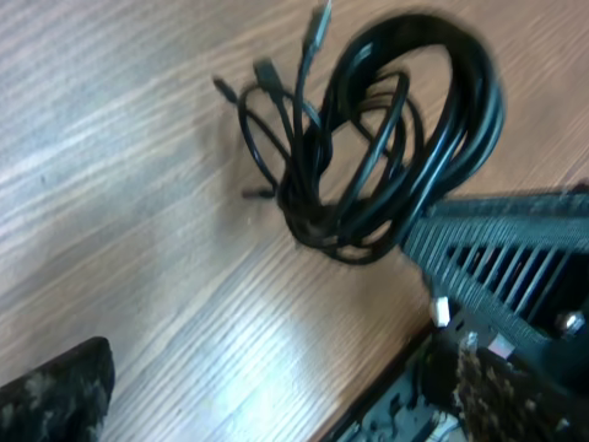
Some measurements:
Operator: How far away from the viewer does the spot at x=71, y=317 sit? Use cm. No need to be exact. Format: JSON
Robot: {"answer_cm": 30}
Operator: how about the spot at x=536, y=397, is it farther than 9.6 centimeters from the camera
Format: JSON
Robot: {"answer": false}
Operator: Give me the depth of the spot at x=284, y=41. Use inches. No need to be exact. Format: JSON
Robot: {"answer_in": 14}
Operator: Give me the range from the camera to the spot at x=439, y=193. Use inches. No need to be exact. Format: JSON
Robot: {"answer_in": 6}
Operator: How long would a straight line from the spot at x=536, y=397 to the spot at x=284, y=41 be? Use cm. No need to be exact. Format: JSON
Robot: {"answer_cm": 36}
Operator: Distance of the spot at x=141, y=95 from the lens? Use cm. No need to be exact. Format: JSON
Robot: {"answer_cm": 32}
